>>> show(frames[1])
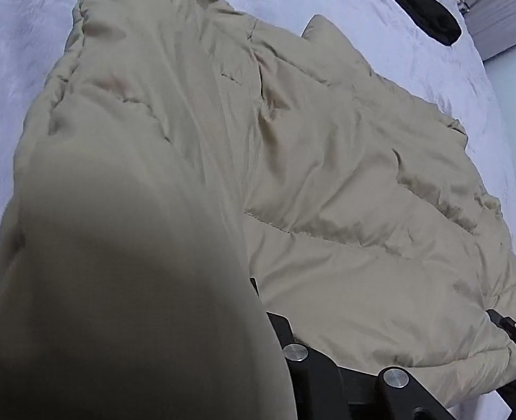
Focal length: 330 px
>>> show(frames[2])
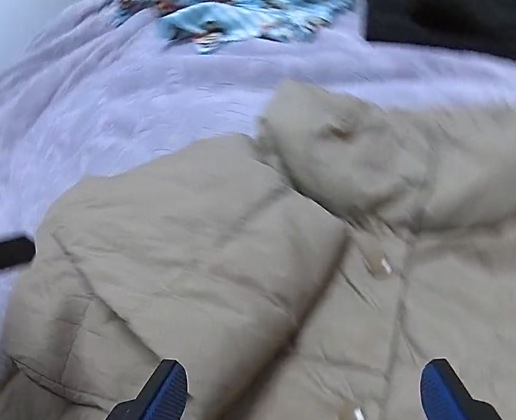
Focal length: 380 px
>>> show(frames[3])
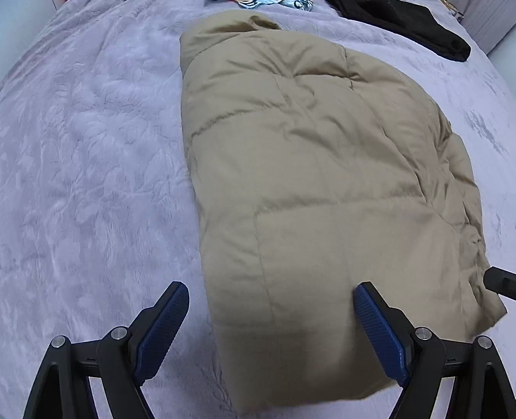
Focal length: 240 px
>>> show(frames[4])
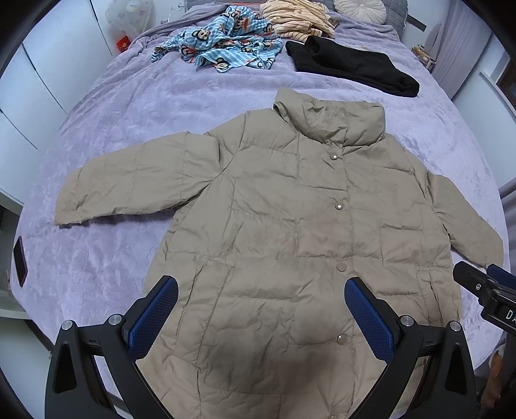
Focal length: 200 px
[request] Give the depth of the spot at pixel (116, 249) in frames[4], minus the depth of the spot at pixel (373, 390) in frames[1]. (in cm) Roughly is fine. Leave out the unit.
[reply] 21
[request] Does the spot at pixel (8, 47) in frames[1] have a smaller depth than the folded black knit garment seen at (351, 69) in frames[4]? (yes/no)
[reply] Yes.
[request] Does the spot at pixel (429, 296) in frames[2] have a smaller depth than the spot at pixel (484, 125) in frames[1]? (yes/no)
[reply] Yes.
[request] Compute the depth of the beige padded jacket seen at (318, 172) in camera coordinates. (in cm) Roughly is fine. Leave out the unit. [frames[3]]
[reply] 13
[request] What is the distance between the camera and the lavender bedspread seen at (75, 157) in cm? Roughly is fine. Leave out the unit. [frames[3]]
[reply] 22
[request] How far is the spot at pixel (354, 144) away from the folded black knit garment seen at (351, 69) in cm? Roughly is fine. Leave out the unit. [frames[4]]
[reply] 37
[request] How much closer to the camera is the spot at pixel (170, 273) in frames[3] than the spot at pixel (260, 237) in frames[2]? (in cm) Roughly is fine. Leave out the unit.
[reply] 4
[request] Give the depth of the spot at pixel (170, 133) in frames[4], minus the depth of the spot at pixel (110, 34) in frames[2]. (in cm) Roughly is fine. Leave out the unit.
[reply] -33
